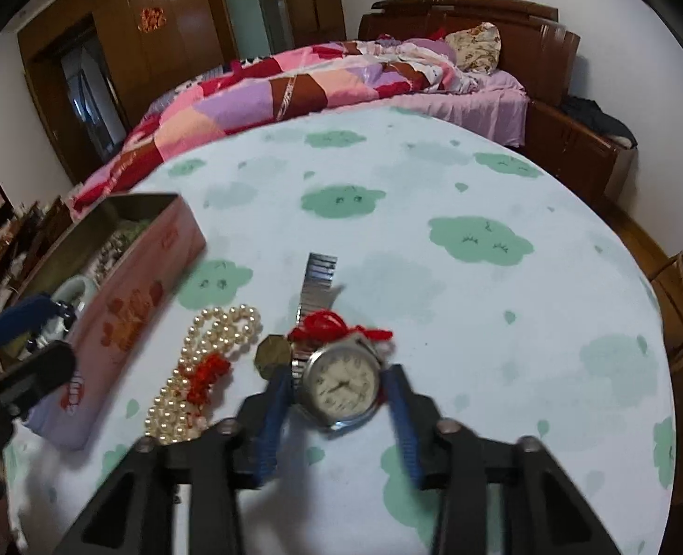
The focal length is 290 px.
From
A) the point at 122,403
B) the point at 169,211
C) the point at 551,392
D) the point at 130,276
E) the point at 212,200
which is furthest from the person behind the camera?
the point at 212,200

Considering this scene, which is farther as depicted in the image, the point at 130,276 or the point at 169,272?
the point at 169,272

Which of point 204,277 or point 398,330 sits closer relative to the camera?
point 398,330

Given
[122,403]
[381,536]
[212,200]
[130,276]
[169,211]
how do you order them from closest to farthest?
[381,536] → [122,403] → [130,276] → [169,211] → [212,200]

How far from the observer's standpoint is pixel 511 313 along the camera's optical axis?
133 millimetres

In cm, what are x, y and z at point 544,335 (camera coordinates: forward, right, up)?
(12.0, 10.6, -2.8)

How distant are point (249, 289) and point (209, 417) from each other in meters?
0.080

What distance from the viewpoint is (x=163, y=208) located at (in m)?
0.199

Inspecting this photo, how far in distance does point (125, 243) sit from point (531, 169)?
1.212ft

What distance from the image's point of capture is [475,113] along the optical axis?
95.0cm

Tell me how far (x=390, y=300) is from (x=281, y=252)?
8.0 centimetres

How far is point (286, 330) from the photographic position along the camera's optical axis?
14.7 cm

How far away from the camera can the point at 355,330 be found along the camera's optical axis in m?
0.126

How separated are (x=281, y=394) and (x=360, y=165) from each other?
0.690 feet

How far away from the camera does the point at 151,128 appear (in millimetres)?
878

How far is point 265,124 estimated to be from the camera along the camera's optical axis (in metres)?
0.772

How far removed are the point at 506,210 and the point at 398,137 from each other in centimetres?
14.6

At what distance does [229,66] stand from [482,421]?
225.8 centimetres

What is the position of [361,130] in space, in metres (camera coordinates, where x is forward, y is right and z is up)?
(0.294, 0.023, 0.166)

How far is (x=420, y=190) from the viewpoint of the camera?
8.28 inches

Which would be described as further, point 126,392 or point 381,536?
point 126,392

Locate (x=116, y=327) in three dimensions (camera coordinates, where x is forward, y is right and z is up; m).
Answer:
(0.135, -0.139, -0.028)

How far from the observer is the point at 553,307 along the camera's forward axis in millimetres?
129
